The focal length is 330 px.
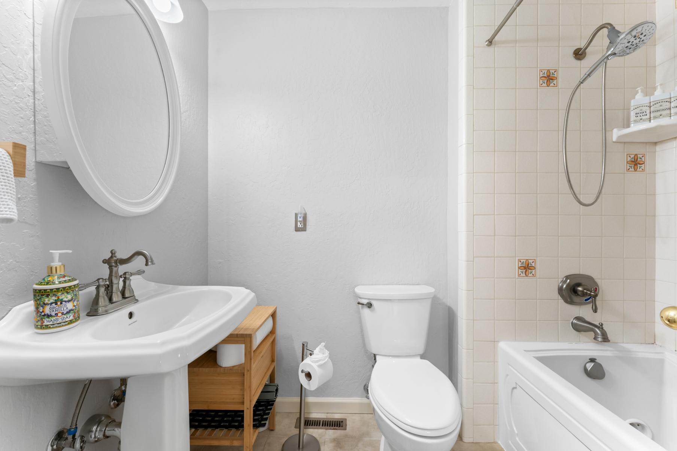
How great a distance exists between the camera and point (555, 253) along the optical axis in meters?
1.52

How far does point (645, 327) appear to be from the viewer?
151 cm

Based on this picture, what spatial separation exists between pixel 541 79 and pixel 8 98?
1.90 metres

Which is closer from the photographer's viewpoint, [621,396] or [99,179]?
[99,179]

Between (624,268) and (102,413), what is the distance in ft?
6.99

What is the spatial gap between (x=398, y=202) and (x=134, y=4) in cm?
136

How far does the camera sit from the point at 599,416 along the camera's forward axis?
0.96 meters

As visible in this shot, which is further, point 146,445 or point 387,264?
point 387,264

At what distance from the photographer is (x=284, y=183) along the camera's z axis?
1784 millimetres

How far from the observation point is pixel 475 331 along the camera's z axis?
154 centimetres

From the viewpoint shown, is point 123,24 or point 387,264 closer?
point 123,24

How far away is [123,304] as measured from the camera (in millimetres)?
959

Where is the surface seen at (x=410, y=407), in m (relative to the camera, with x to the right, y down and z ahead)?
(0.25, 0.63, 1.15)

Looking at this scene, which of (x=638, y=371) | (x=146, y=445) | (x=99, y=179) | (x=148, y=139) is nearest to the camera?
(x=146, y=445)

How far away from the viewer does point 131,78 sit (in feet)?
3.66

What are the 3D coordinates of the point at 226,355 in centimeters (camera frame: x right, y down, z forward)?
(-42, 49, 123)

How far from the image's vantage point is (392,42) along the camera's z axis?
1.77 metres

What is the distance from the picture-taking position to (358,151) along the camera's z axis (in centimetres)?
178

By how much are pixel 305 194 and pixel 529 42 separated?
4.23ft

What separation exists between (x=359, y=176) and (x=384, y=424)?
1149mm

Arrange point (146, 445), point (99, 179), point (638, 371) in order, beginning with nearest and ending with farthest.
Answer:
point (146, 445)
point (99, 179)
point (638, 371)

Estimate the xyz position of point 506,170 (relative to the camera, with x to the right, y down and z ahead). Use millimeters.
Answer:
(781, -258, 1531)

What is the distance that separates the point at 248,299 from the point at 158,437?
1.28 feet
